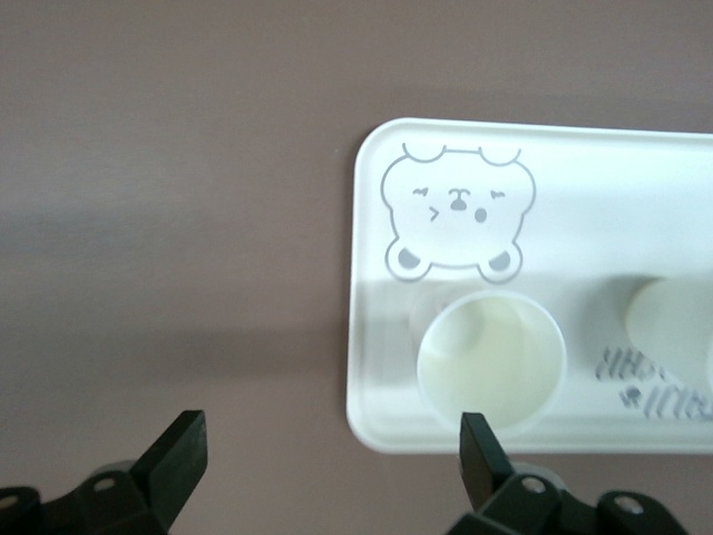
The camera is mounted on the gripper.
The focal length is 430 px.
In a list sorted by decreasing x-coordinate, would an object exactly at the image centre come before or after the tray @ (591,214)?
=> After
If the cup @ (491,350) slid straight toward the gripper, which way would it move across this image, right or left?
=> Left
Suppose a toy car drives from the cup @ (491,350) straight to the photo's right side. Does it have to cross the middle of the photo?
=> No
